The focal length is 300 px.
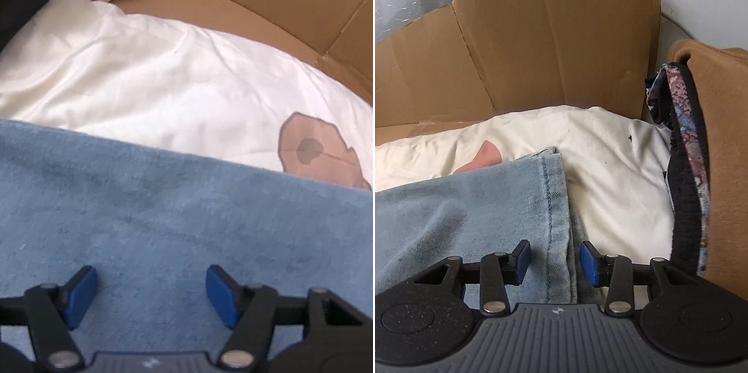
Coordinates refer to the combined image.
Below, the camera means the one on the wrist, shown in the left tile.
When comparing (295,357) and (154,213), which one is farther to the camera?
(154,213)

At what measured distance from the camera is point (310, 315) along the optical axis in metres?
0.080

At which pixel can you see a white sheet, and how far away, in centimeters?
(174,81), 21.9 centimeters

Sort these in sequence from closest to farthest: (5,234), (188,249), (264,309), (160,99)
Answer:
(264,309), (5,234), (188,249), (160,99)

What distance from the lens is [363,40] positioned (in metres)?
0.332

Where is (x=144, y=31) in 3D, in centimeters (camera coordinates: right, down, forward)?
(-3.3, -13.0, 22.1)

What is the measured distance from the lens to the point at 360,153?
26.1cm

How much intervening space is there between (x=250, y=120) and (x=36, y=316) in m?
0.201

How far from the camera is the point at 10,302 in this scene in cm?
8.4

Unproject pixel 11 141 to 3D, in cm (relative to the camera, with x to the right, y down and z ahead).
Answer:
(-9.0, -2.4, 13.4)

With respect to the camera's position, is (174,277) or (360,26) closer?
(174,277)

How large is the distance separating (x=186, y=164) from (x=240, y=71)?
0.118m

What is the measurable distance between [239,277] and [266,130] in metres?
0.120

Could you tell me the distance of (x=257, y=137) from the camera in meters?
0.224

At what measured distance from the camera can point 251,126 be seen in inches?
8.87

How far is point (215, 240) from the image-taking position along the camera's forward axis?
172mm

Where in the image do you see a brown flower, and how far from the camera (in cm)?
(318, 150), 23.9 cm

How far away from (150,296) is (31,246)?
7.0 cm

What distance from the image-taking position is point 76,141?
152 mm
